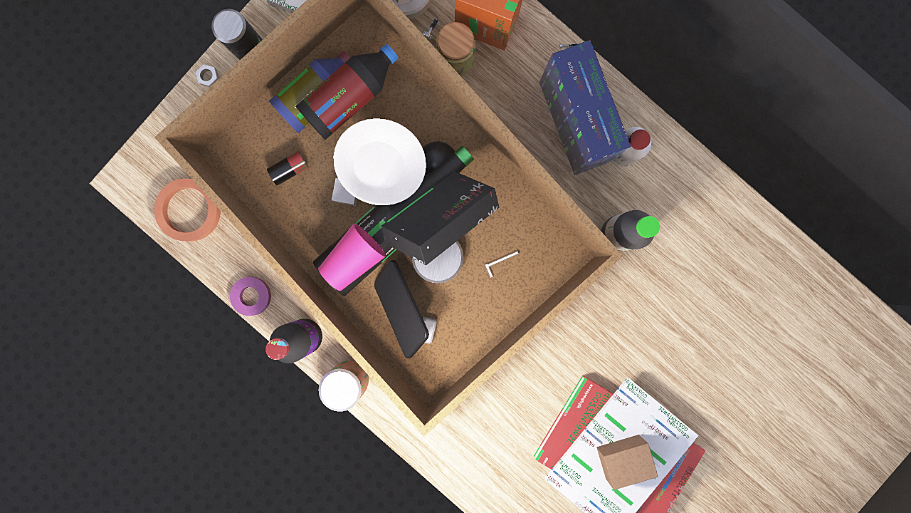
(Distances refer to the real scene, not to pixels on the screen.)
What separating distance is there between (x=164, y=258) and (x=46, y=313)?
0.319m

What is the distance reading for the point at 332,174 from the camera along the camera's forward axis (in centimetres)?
145.8

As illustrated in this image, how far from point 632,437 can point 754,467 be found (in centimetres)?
23.1

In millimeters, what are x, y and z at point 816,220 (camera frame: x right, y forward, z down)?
(777, 1863, -77)

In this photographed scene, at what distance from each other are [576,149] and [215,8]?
1201 millimetres

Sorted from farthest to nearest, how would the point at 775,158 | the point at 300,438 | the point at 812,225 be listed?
the point at 300,438 > the point at 812,225 > the point at 775,158

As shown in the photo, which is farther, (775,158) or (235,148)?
(775,158)

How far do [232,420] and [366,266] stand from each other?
100.3 cm

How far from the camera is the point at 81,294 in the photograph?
213.6 centimetres

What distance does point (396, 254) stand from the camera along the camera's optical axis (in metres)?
1.456

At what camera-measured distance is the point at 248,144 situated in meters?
1.459

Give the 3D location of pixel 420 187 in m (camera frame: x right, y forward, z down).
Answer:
(-0.054, 1.358, -0.108)

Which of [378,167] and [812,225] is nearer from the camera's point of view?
[378,167]

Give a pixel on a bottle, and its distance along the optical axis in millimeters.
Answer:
(346, 90), 1341 millimeters

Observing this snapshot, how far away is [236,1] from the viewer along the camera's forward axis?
2146 millimetres

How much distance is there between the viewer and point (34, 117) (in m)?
2.142

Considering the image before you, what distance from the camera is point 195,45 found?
84.41 inches

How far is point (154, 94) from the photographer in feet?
7.029
